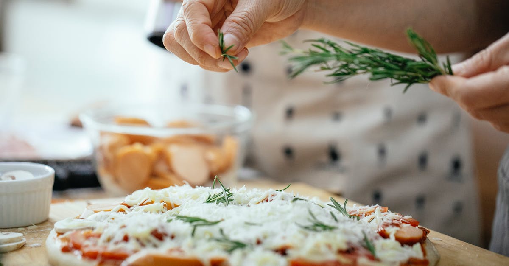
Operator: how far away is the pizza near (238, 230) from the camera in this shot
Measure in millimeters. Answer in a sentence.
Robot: In camera coordinates, the pizza near (238, 230) has a depth of 480 mm.
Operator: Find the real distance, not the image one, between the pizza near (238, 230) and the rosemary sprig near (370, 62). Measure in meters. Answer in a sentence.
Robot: Measured point to point, the pizza near (238, 230) and the rosemary sprig near (370, 62) are 0.183 m apart.
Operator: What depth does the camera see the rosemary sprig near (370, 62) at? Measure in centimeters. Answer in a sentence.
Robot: Seen from the camera, the rosemary sprig near (370, 62) lies at a depth of 56.7 cm.
